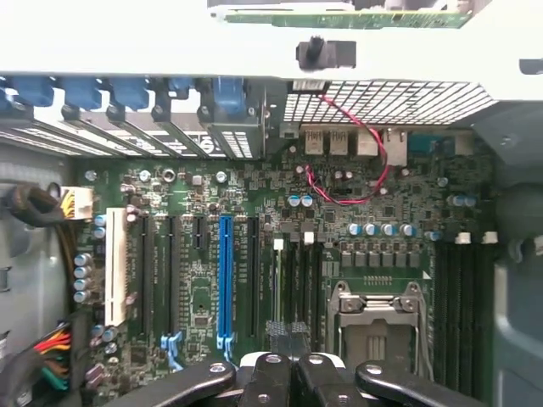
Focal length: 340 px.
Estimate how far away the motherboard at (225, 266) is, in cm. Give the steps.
Physical span: about 31.2 cm
Edge pixels: (76, 270), (487, 260)
Span in the image = sqrt((487 - 76)^2 + (270 - 260)^2) = 411 px
Depth = focal length * physical span / span in the image = 340 * 31.2 / 411 = 25.8 cm
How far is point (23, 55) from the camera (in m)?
0.106
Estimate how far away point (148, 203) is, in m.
0.255
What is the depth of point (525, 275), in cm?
23.1
